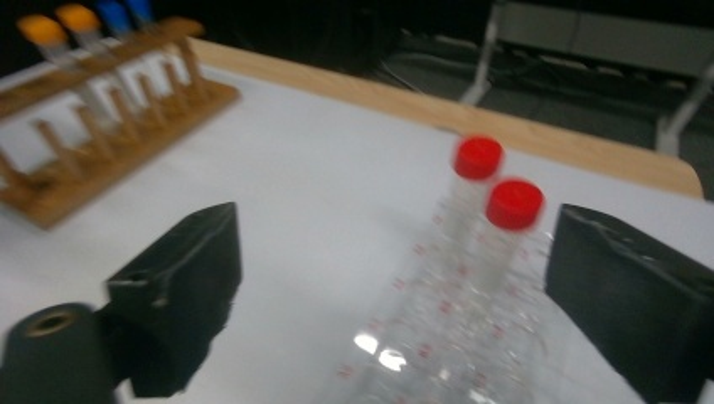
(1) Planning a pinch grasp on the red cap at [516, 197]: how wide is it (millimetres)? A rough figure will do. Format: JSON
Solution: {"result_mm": 17}
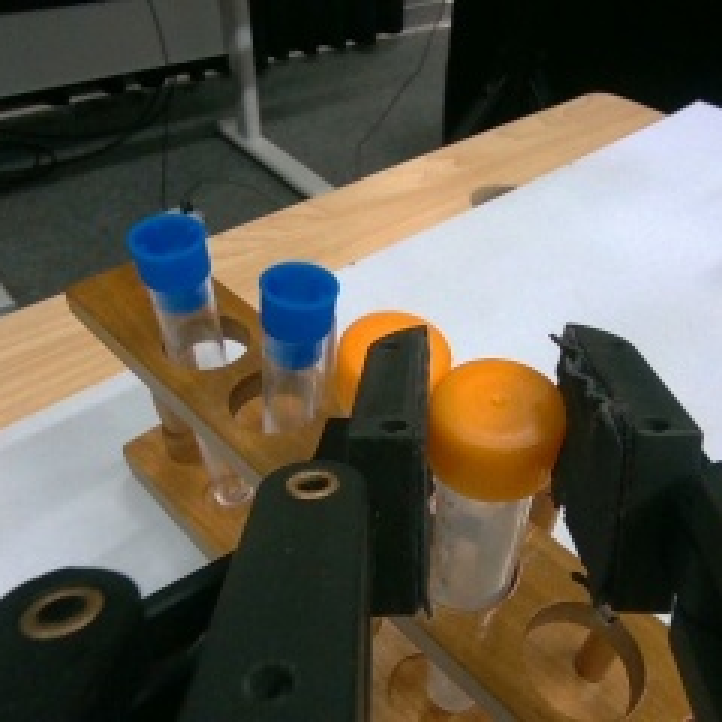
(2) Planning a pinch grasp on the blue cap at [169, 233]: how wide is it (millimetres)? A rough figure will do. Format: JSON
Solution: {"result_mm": 14}
